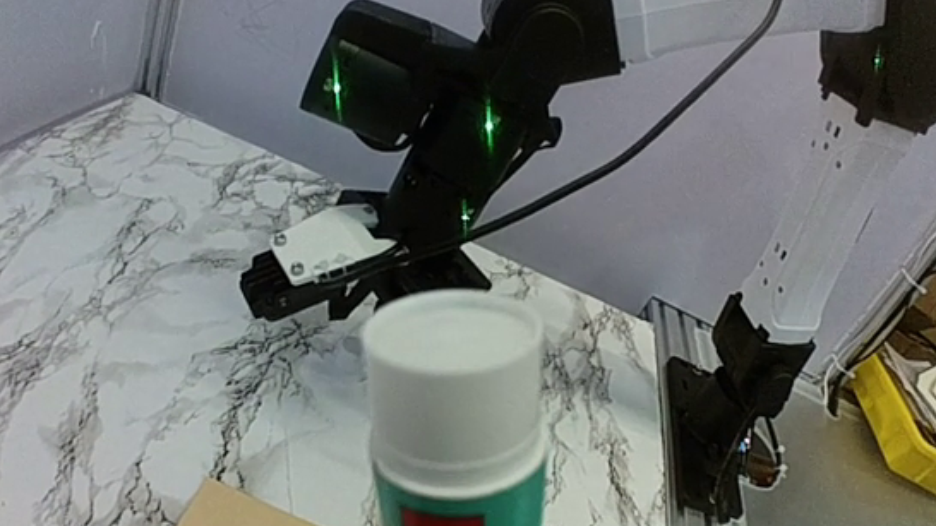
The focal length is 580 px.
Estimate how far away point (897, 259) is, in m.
0.604
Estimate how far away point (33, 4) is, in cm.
44.1
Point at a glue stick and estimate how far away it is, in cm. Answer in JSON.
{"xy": [456, 415], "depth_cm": 4.8}
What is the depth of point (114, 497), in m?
0.271
